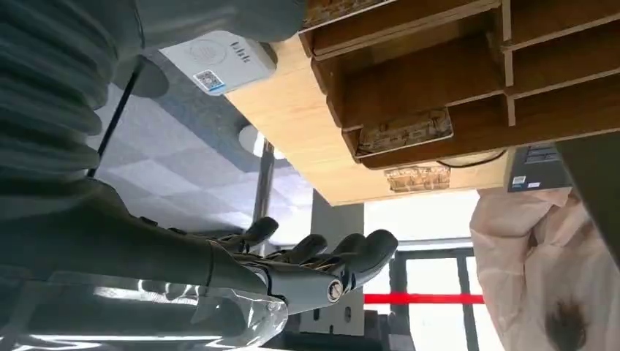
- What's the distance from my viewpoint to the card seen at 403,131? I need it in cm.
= 18.3
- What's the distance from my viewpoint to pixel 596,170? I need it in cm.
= 22.2
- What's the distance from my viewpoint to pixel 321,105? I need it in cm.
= 37.9
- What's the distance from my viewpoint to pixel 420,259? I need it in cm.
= 339.1
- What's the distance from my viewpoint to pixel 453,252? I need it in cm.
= 328.9
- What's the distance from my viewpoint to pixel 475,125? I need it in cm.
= 20.0
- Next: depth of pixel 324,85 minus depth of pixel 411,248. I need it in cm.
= -316.0
